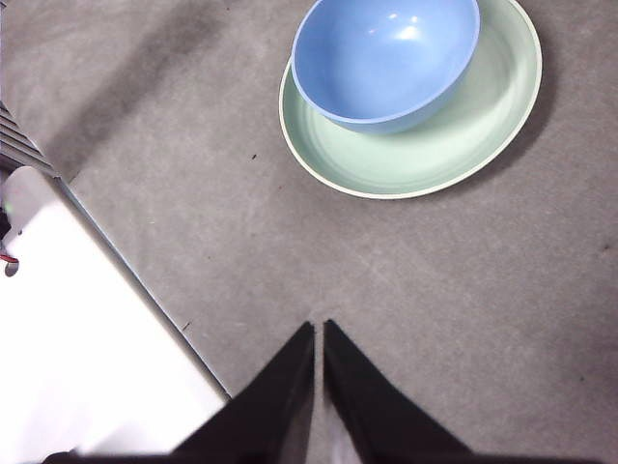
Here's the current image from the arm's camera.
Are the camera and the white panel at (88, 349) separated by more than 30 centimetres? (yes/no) Yes
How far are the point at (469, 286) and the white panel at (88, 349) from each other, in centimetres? Around 32.7 centimetres, point to point.
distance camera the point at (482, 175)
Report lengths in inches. Around 12.5 inches.
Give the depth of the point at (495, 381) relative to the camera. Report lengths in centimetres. That's 27.7 centimetres.
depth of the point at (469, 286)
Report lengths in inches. The camera is 11.8 inches from the point at (469, 286).
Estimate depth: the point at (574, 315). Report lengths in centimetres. Roughly 27.3 centimetres.
